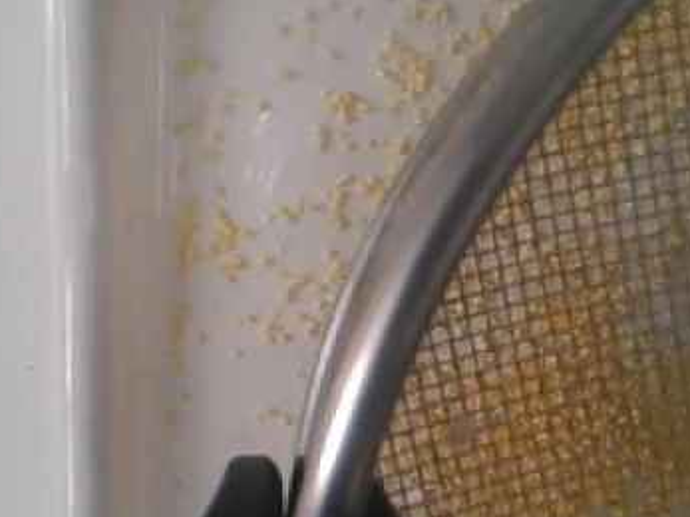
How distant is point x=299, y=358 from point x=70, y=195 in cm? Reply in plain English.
About 5.1 cm apart.
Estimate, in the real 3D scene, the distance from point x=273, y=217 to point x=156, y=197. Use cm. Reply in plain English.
Approximately 2.1 cm.
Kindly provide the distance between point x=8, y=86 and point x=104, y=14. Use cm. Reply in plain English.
I'd say 2.0 cm.
